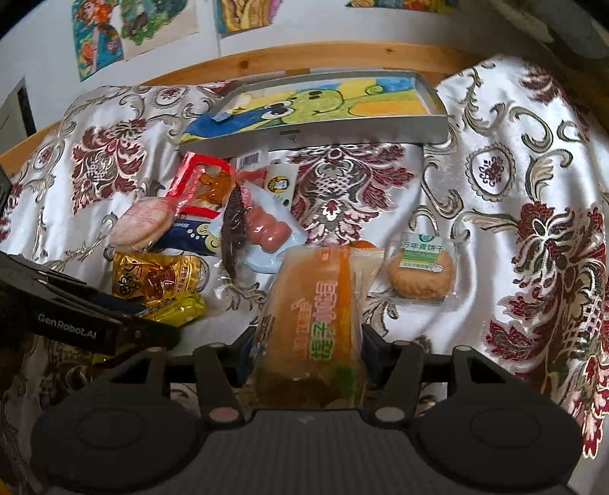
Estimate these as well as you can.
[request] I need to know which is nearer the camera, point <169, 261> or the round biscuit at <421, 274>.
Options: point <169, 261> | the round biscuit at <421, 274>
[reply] the round biscuit at <421, 274>
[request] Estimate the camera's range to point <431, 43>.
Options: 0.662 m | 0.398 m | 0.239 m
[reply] 0.398 m
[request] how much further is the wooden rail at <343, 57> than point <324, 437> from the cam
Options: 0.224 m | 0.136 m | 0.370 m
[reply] 0.370 m
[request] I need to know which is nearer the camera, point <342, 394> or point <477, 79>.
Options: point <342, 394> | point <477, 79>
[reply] point <342, 394>
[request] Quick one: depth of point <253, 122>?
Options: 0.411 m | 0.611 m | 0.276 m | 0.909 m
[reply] 0.411 m
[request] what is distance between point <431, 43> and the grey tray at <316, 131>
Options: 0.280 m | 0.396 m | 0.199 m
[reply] 0.396 m
